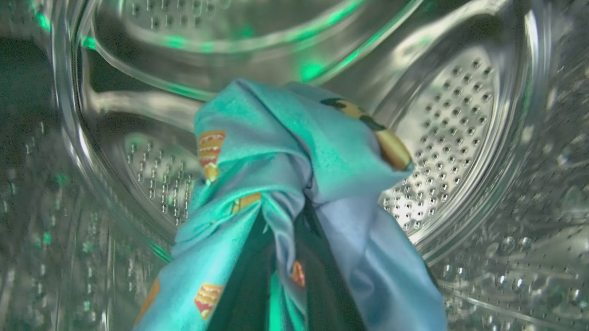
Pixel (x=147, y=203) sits 286 millimetres from the camera.
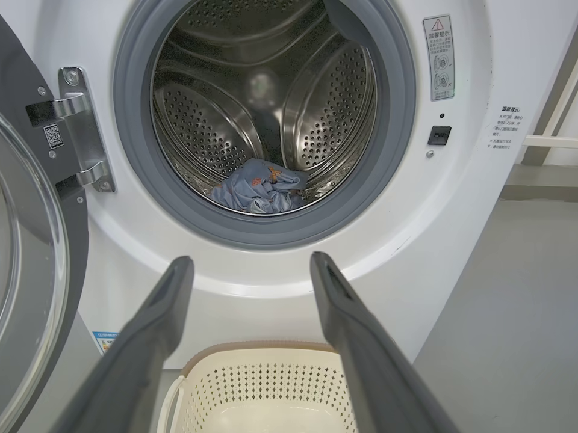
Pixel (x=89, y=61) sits 263 millimetres from the camera.
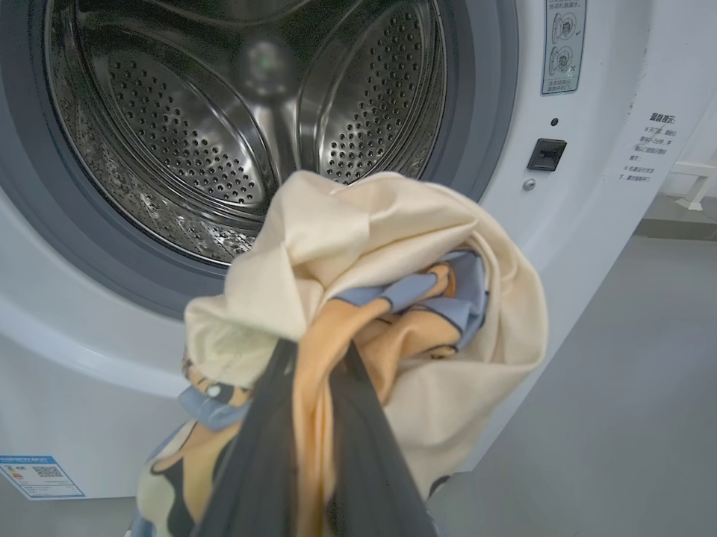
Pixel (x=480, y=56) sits 212 millimetres from the camera.
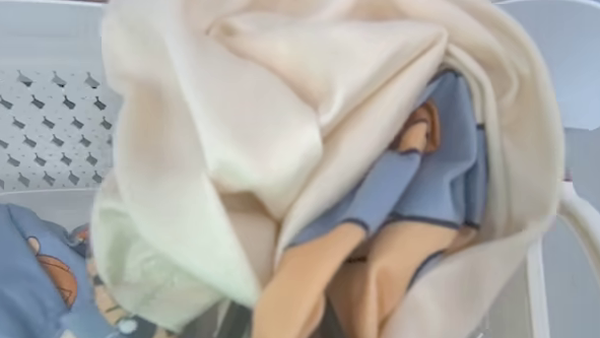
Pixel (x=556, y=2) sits 215 millimetres from the camera.
